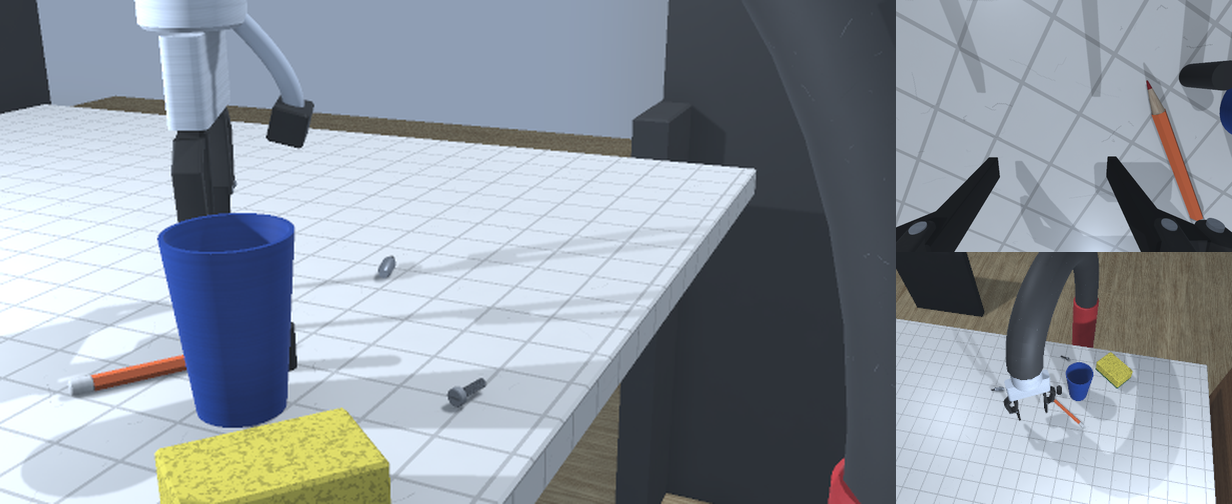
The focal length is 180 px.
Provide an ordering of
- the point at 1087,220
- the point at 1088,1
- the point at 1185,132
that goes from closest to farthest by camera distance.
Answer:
the point at 1088,1 < the point at 1185,132 < the point at 1087,220

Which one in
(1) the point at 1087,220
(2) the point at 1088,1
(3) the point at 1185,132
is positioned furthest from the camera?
(1) the point at 1087,220

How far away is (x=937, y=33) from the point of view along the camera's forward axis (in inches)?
4.50

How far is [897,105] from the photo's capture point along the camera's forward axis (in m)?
0.127

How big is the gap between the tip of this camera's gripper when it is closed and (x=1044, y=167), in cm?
2.9

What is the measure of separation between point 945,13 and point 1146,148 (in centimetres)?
16.5

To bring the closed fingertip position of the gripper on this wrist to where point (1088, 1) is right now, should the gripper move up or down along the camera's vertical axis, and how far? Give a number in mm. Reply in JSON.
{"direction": "up", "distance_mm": 103}

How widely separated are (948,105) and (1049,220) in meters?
0.123

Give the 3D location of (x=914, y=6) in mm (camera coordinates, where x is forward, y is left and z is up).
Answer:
(110, 93, 74)

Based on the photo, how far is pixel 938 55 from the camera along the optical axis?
0.118m

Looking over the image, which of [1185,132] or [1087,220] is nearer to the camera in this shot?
[1185,132]

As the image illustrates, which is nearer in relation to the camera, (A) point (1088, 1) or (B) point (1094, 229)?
(A) point (1088, 1)

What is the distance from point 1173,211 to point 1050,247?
0.375 feet

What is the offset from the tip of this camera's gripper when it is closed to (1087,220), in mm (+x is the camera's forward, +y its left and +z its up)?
(42, -27, -57)

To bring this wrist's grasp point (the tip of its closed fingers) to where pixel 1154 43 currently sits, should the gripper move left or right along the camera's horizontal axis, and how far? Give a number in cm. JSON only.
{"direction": "right", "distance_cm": 6.7}

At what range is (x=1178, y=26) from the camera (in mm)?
113

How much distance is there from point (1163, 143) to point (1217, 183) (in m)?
0.065

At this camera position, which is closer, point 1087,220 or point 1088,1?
point 1088,1

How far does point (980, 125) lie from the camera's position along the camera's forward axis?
0.430ft

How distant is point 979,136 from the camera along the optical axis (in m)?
0.134

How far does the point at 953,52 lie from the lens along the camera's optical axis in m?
0.117

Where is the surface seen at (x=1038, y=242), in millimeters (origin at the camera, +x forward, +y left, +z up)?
(162, 23, -107)

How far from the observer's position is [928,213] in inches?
6.02

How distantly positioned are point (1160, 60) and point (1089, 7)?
58 millimetres

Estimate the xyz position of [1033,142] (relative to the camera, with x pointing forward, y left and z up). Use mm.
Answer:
(135, 23, -13)

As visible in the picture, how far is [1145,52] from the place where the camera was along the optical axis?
0.117m
